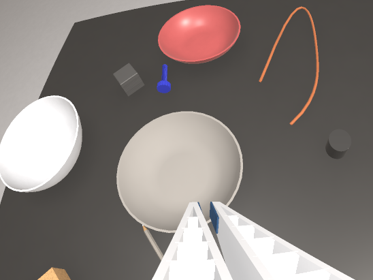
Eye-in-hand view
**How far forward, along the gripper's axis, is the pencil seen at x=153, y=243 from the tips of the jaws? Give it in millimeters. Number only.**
214

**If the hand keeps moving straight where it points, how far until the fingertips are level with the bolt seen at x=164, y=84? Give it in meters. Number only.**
0.349

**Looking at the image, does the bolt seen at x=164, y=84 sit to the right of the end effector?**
No.

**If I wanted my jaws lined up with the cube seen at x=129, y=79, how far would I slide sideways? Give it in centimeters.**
8.2 left

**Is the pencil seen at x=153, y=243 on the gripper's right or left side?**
left

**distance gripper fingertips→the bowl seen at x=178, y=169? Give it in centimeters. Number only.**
27.5

